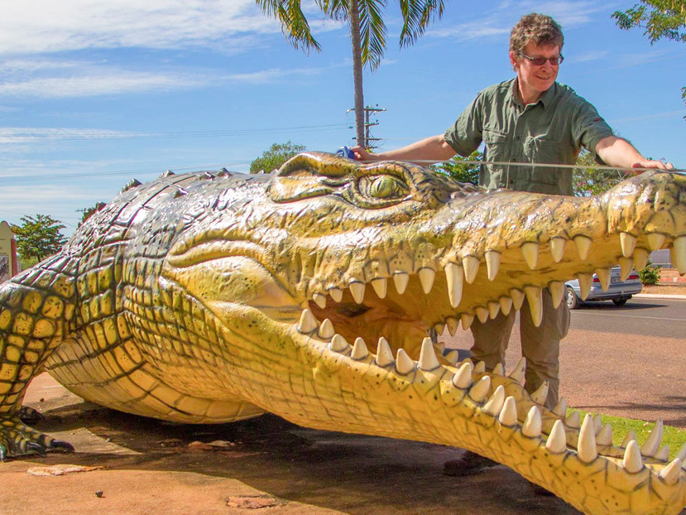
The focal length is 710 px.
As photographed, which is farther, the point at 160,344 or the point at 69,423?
the point at 69,423

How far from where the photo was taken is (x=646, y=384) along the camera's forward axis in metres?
7.31

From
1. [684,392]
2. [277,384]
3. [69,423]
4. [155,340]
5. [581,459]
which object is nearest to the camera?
[581,459]

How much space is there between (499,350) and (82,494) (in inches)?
85.3

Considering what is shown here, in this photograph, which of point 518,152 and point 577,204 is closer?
point 577,204

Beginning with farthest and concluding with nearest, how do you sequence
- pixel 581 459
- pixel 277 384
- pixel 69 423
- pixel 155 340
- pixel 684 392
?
1. pixel 684 392
2. pixel 69 423
3. pixel 155 340
4. pixel 277 384
5. pixel 581 459

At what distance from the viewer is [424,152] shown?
4275 millimetres

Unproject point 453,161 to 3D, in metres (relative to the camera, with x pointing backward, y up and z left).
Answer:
(-3.21, 0.44, -0.50)

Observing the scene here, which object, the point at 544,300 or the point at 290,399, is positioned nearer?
the point at 290,399

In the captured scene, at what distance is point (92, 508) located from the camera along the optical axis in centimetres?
297

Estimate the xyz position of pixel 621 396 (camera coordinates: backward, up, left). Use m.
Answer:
(-6.70, -1.32, -2.67)

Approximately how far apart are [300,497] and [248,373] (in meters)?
0.61

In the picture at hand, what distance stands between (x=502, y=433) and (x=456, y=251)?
0.66 m

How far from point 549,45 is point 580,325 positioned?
1054 centimetres

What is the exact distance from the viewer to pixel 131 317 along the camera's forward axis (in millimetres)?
3576

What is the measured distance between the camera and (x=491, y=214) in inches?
99.5

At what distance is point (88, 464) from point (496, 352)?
2.23m

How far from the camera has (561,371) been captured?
826 centimetres

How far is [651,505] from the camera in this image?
2.10 metres

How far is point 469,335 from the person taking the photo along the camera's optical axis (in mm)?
12052

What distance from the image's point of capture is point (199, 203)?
3.59 m

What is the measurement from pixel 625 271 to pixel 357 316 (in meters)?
1.42

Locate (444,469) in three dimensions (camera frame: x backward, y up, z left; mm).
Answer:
(-3518, -1056, -507)
